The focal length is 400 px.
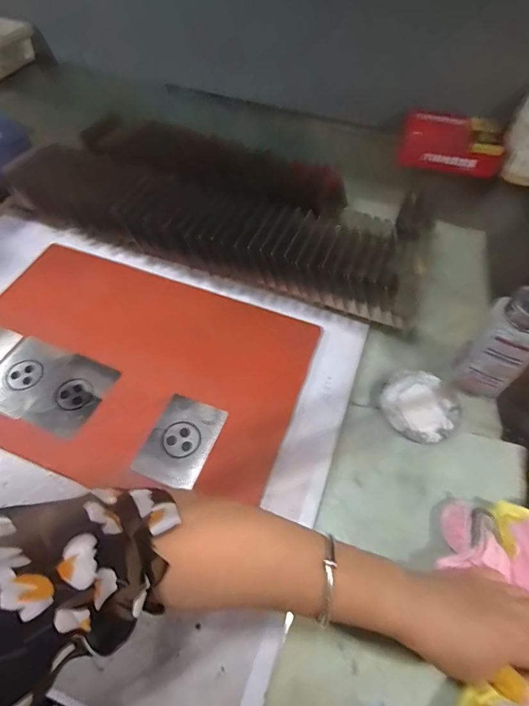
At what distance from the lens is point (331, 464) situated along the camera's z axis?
39.3 cm

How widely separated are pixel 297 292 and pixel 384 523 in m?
0.264

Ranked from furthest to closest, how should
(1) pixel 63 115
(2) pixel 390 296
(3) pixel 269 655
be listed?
(1) pixel 63 115, (2) pixel 390 296, (3) pixel 269 655

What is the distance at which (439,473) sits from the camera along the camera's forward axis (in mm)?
398

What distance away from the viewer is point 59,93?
30.36 inches

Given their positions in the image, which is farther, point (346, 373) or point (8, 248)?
point (8, 248)

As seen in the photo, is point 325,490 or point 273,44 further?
point 273,44

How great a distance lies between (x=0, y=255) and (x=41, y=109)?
43.5 cm

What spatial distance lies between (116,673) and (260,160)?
0.560 meters

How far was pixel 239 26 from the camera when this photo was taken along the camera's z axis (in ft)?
2.651

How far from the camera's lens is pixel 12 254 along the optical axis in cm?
54.6

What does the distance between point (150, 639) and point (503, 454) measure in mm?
374

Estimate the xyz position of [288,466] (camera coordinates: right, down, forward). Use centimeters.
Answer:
(2.4, 11.2, 39.1)

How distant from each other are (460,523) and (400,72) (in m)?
1.174

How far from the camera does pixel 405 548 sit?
356mm

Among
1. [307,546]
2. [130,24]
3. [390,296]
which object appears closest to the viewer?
[307,546]

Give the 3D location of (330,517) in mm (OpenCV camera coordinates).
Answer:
(60, 150, 364)

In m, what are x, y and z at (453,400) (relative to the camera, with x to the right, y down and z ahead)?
(0.207, 0.052, 0.436)

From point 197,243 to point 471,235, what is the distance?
43.4 centimetres

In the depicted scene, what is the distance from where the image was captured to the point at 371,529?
0.363 metres

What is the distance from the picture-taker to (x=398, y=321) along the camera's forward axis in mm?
454

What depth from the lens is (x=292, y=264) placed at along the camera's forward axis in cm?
42.0

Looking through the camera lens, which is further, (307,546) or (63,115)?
(63,115)
